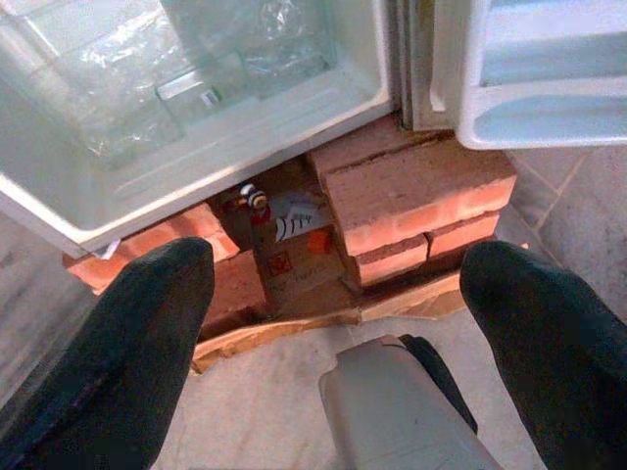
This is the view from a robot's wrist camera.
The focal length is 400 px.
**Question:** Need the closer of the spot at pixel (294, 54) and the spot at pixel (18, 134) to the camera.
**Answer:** The spot at pixel (18, 134)

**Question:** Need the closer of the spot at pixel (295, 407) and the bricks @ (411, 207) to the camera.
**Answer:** The bricks @ (411, 207)

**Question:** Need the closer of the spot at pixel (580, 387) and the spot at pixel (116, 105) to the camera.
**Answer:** The spot at pixel (580, 387)

